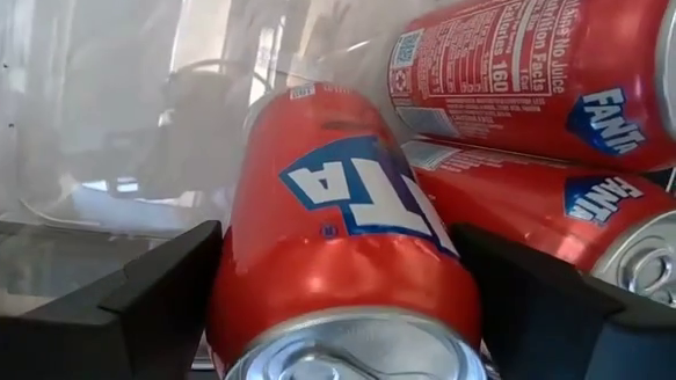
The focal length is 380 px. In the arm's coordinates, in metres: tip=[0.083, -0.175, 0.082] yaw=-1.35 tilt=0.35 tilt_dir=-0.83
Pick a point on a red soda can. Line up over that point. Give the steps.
Red soda can: at (344, 299)
Where the gripper would land: (342, 240)
Error right in the picture ≈ -0.016 m
Error up in the picture ≈ 0.004 m
Picture right, in the arm's axes = (cos(yaw), sin(yaw)) = (cos(-1.35), sin(-1.35)) = (0.219, -0.976)
Picture up, in the arm's axes = (-sin(yaw), cos(yaw)) = (0.976, 0.219)
Move = error right × picture right + error up × picture up = -0.016 × (0.219, -0.976) + 0.004 × (0.976, 0.219) = (0.000, 0.016) m
Goal = tip + move = (0.083, -0.175) + (0.000, 0.016) = (0.083, -0.159) m
Length of the move = √(0.000² + 0.016²) = 0.016 m
Already lined up (within 0.02 m)? 0.016 < 0.02, so yes
